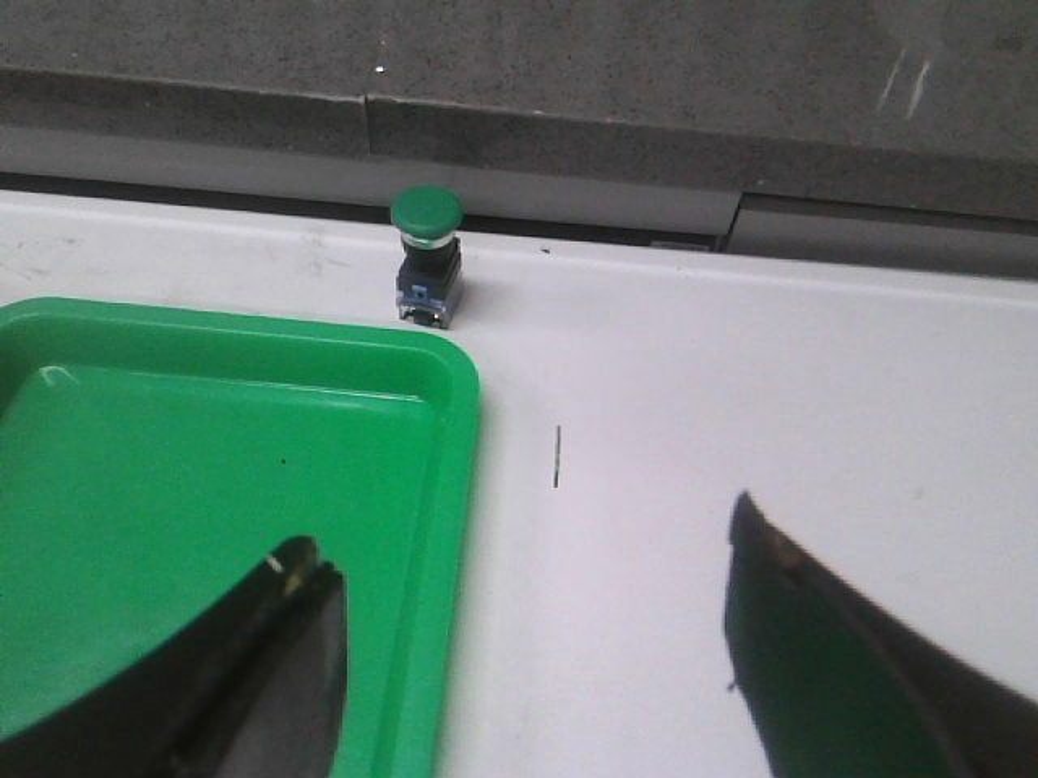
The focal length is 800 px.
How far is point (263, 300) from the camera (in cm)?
47.2
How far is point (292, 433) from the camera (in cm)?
41.2
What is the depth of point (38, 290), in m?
0.466
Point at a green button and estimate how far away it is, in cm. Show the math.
Pixel: (427, 211)
Edge pixels: (391, 213), (463, 213)
Apparent size = 463 − 391 = 72 px
Actual size ≈ 3.7 cm
Distance from the camera = focal length × actual size / apparent size = 800 × 3.7 / 72 = 41.1 cm
